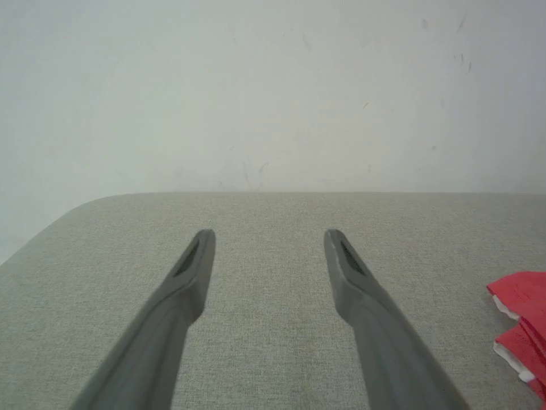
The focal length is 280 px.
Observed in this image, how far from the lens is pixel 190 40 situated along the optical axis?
0.491 meters

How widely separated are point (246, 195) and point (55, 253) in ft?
0.864

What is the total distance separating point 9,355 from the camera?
22.3 centimetres

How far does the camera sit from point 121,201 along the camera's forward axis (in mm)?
474

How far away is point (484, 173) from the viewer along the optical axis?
59.8 centimetres

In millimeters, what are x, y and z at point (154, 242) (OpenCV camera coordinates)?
(-142, 45, 342)

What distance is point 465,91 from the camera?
513mm

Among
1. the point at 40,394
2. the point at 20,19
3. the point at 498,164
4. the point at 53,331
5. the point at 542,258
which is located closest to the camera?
the point at 40,394

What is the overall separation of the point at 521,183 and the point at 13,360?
872 mm

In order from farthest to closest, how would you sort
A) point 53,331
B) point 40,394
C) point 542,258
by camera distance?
point 542,258 → point 53,331 → point 40,394

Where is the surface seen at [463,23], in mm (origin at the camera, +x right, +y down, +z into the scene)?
(327, -313, 457)

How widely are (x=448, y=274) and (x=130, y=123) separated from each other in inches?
23.43

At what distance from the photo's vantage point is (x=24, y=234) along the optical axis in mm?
730

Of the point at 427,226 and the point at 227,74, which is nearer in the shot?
the point at 427,226

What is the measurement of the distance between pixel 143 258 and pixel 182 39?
0.392 metres

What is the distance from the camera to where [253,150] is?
0.592 m

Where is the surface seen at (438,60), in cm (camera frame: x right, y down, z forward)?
(29.9, -26.1, 48.9)

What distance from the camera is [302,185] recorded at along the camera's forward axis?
2.063ft

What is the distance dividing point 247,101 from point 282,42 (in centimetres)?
12.2

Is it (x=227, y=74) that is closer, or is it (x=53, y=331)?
(x=53, y=331)

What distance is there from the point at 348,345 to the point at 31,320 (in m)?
0.277

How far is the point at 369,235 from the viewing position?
1.101 feet
